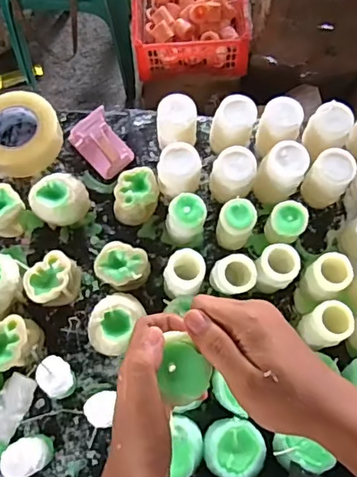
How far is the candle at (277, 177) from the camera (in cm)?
76.5
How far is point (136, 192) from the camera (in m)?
0.737
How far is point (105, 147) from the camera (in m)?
0.763
